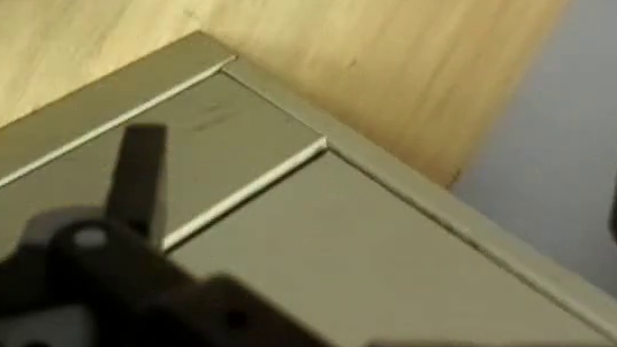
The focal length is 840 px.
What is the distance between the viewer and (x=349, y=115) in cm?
64.3

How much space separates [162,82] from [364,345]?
0.642 ft

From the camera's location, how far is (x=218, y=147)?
0.431m

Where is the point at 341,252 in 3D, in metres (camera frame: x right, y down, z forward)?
(0.014, 0.034, 0.385)

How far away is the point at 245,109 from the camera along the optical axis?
0.457 metres

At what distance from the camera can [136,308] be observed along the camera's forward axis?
96 millimetres

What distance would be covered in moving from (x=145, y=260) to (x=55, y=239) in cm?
1.3

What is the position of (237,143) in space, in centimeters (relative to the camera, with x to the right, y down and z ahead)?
(-3.7, -1.6, 43.5)

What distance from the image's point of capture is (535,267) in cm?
38.1

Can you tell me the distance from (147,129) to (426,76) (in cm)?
56.5

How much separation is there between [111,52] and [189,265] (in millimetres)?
146

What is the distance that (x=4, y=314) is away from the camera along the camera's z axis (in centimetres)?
10.8

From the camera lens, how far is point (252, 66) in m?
0.486

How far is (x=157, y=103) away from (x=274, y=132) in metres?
0.068

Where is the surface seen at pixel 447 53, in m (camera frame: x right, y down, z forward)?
(0.112, -0.099, 0.701)

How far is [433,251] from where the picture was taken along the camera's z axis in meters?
0.388

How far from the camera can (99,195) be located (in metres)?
0.402

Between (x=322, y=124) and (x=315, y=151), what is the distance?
2.0cm
